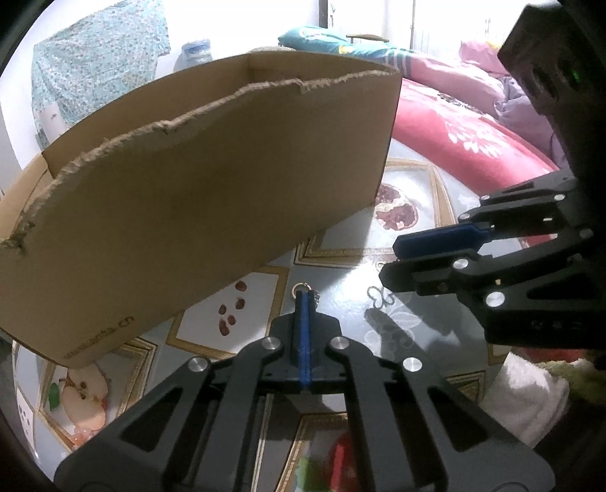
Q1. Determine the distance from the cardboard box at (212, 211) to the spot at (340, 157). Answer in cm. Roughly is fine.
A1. 8 cm

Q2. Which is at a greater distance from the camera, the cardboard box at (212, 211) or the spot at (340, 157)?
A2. The spot at (340, 157)

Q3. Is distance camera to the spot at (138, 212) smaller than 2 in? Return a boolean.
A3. False

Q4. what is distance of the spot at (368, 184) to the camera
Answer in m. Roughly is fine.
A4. 0.17 m

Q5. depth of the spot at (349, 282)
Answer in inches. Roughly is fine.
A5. 6 in

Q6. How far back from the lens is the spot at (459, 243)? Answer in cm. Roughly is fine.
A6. 11 cm

